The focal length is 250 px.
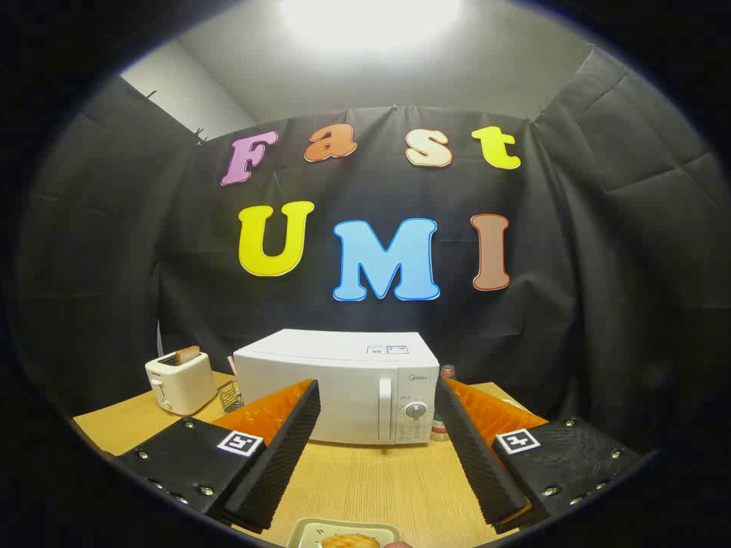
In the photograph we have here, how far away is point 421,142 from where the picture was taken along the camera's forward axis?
835 mm

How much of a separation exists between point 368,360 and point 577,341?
29.37 inches

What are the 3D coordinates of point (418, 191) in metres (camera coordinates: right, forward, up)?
(0.180, 0.813, 0.332)

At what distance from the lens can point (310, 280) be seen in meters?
0.836

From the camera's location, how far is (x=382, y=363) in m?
0.399

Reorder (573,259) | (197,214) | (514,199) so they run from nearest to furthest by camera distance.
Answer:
(573,259) < (514,199) < (197,214)

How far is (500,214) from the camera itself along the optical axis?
0.759 metres

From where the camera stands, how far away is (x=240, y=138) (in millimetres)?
960

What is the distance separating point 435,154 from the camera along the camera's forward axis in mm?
822

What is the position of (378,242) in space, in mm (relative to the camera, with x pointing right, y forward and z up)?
(40, 813, 119)

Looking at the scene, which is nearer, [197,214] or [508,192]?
[508,192]

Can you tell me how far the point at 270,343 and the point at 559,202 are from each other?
1070mm

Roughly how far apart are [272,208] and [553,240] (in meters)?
1.045

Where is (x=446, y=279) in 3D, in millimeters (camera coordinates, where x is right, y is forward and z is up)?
(258, 766, -20)

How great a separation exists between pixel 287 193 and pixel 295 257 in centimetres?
29.8

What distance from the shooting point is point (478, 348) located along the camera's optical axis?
0.722m

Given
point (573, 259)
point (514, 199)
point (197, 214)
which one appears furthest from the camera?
point (197, 214)

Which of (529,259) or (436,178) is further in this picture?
(436,178)

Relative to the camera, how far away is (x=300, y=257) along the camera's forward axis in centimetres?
84.7

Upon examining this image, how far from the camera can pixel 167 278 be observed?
85.3 centimetres

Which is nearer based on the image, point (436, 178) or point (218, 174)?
point (436, 178)

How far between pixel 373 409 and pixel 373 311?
1.421 ft

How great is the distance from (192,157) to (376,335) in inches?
53.70
